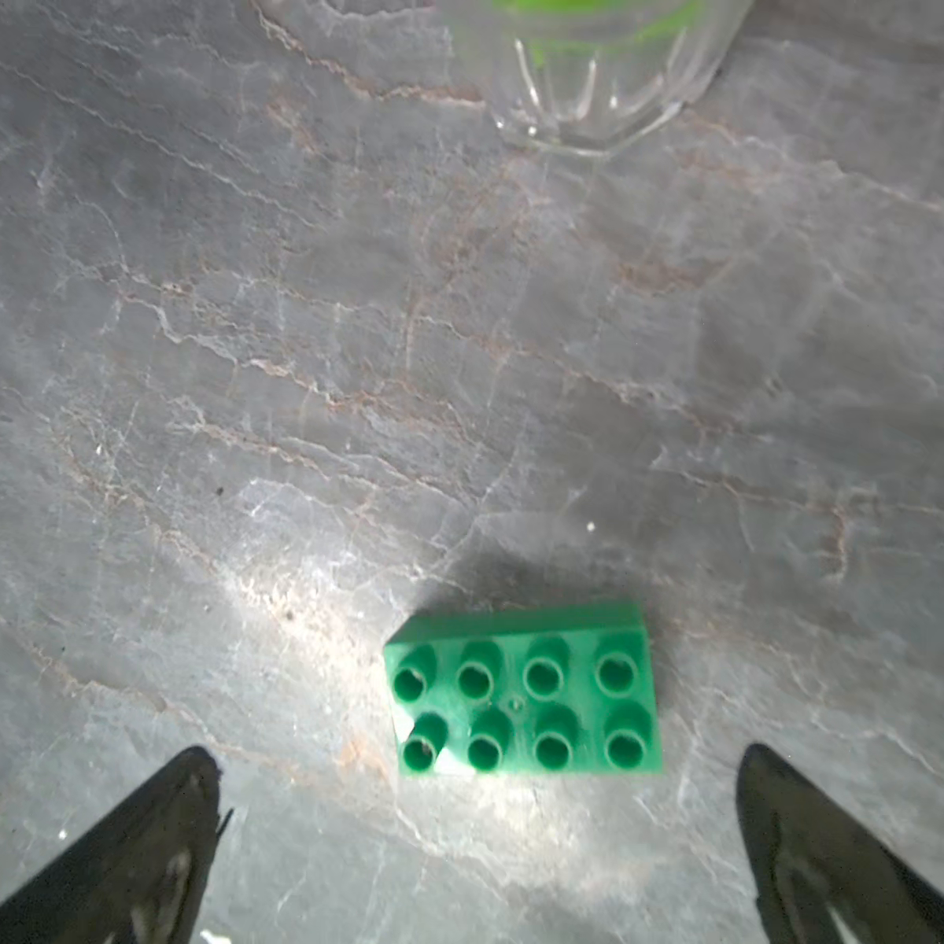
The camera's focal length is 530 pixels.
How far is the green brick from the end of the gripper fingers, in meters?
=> roughly 0.031 metres
